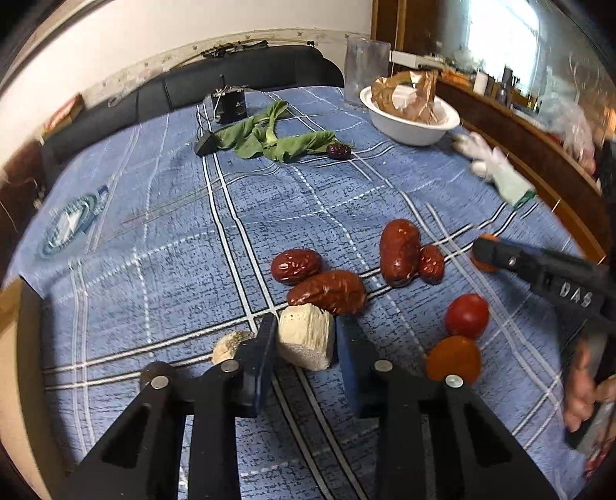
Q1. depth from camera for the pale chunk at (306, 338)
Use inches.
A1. 4 inches

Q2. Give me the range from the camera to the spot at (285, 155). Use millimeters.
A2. 235 millimeters

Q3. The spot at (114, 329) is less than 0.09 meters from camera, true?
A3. No

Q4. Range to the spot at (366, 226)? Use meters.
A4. 0.18 meters

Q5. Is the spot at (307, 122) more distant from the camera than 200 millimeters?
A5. Yes

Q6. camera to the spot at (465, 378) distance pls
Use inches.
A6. 4 inches

